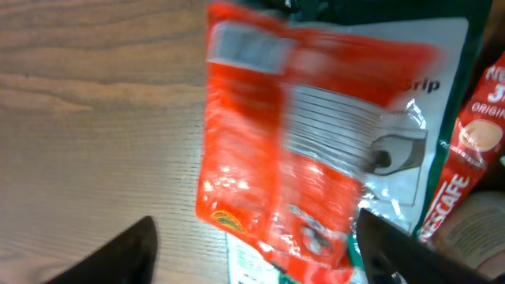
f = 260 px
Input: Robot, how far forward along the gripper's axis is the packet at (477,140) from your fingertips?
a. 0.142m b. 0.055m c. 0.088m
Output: b
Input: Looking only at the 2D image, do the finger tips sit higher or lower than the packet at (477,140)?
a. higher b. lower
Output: b
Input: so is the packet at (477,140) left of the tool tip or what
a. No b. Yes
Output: a
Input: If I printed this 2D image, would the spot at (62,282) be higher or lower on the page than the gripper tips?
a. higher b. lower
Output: b
